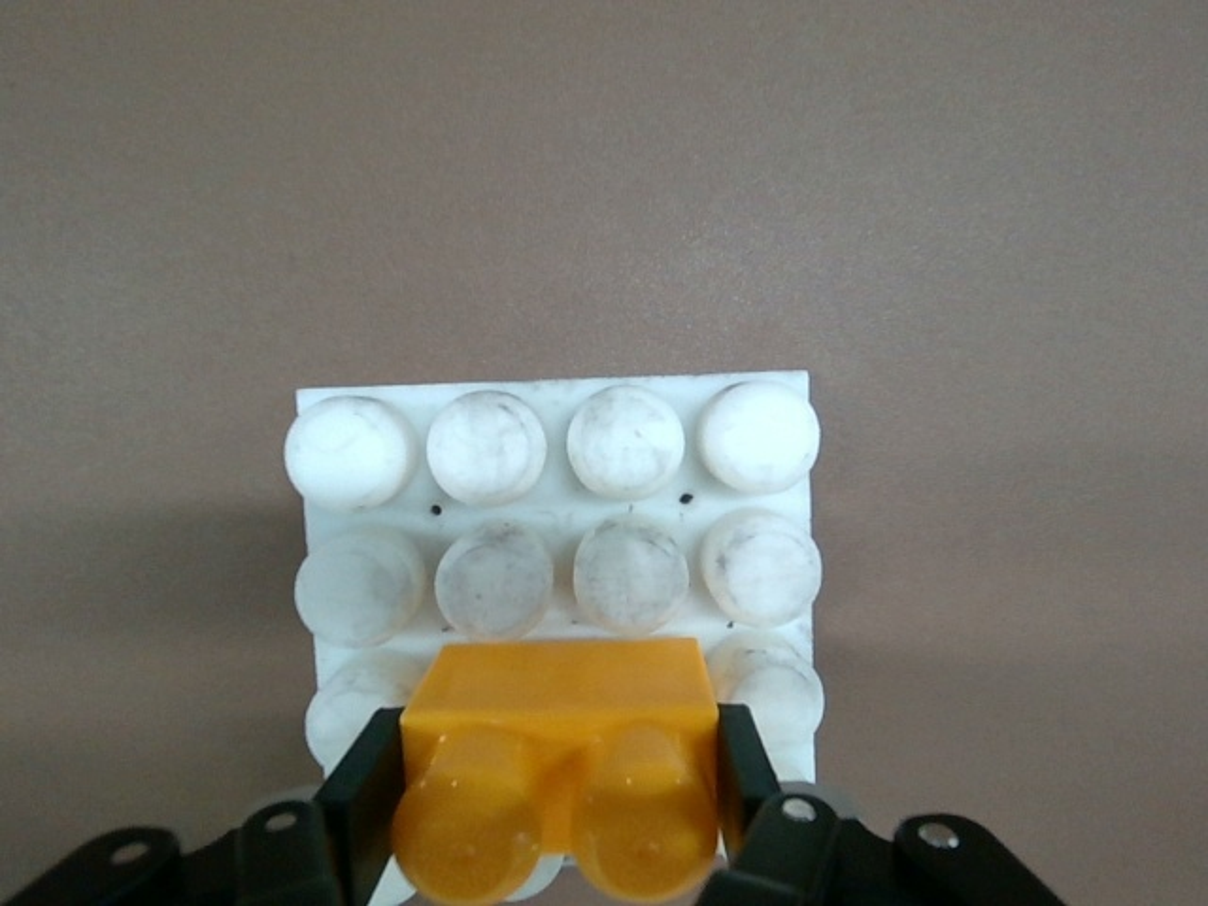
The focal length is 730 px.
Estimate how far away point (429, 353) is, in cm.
18.6
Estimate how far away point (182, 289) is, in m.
0.181
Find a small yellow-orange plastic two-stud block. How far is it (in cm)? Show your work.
Position in the image: (559, 763)
Endpoints: (405, 775), (718, 768)
Size in the image = sqrt((718 - 405)^2 + (775 - 768)^2) = 313 px
Physical size ≈ 6.0 cm
Depth = focal length * physical size / size in the image = 730 * 6.0 / 313 = 14.0 cm
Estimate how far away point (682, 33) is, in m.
0.182
